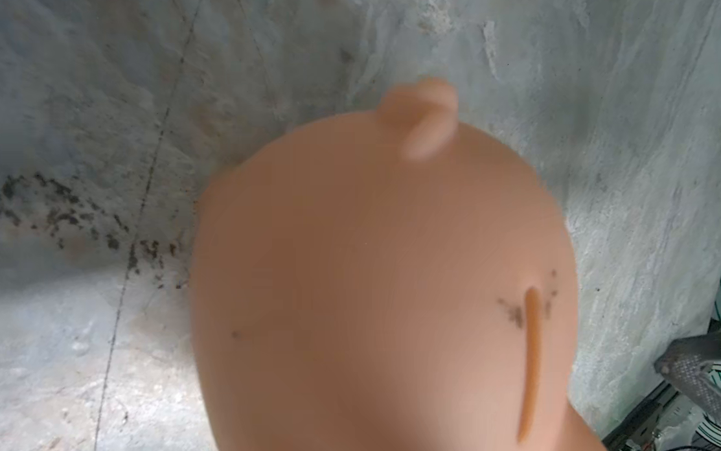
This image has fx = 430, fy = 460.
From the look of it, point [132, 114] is 5 inches from the camera.
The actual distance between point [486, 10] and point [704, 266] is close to 18 inches.
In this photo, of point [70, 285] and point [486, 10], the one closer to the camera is point [70, 285].
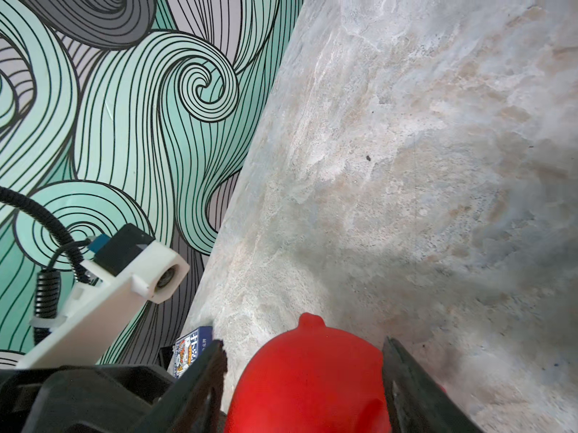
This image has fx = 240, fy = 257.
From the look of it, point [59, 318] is 6 inches from the camera.
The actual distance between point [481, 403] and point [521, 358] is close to 1 inch.
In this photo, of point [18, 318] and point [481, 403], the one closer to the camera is point [481, 403].
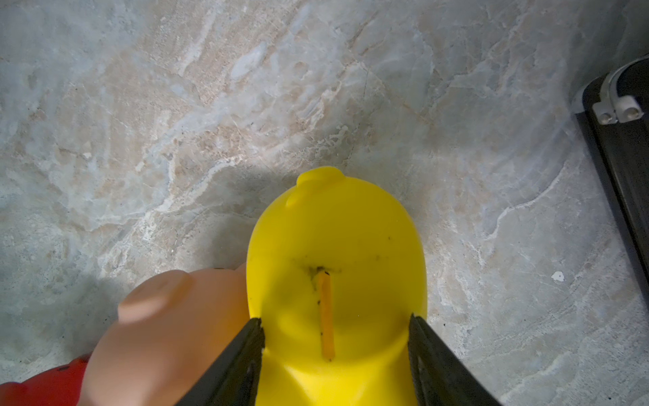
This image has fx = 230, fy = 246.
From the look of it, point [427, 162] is 7 inches from the camera.
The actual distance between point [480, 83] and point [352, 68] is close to 4 inches.
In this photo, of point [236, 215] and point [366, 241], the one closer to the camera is point [366, 241].
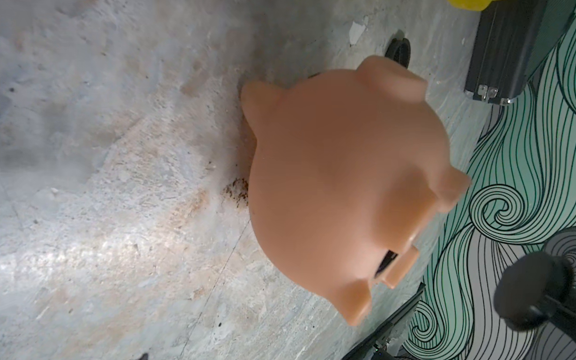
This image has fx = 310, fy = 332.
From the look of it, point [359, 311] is 6 inches from the camera.
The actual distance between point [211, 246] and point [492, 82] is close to 17 inches.
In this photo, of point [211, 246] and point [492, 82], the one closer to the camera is point [211, 246].
